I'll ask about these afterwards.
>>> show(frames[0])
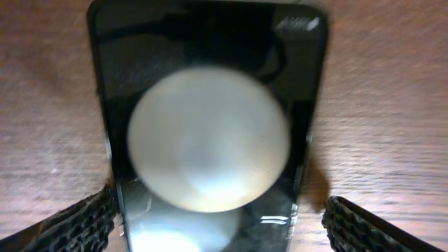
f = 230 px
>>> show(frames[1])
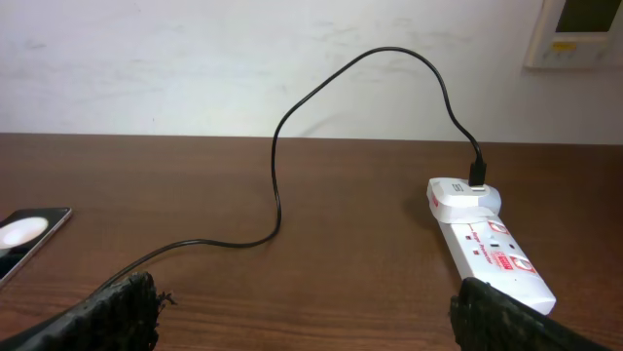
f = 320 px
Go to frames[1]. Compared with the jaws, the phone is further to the left in the image.
